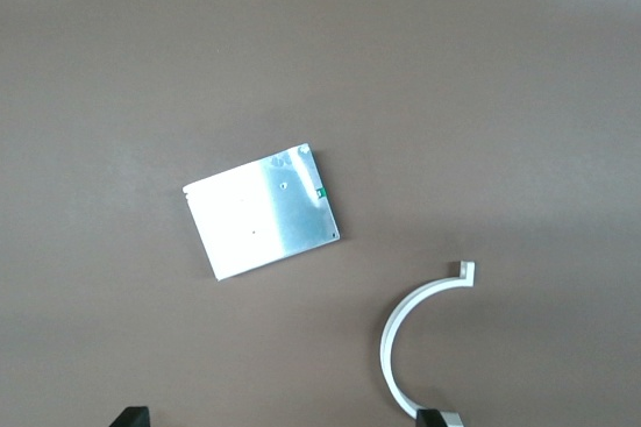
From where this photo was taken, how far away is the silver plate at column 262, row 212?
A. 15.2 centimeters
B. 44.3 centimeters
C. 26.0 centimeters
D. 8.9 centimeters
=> B
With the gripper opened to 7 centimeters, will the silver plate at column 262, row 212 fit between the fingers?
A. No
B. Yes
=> A
